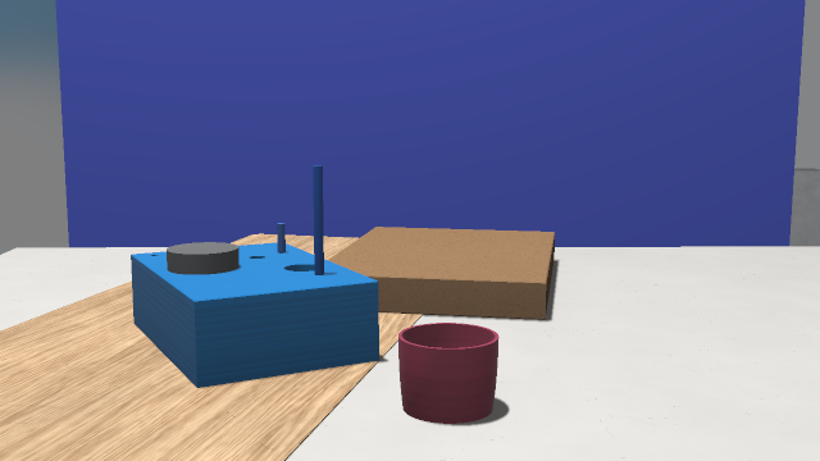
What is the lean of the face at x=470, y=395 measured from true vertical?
5°
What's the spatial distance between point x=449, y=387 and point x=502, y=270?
0.23 m
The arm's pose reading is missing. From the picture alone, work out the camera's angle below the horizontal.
9°
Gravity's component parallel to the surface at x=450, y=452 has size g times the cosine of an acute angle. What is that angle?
90°
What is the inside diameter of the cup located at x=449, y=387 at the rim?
0.04 m
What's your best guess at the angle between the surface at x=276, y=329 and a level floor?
90°
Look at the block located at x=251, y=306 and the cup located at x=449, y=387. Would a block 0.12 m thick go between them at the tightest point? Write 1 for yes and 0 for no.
0
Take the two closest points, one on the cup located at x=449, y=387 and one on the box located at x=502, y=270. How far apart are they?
0.15 m
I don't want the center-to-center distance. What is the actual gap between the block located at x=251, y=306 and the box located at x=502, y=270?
0.01 m
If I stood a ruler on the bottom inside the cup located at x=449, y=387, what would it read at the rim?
0.03 m
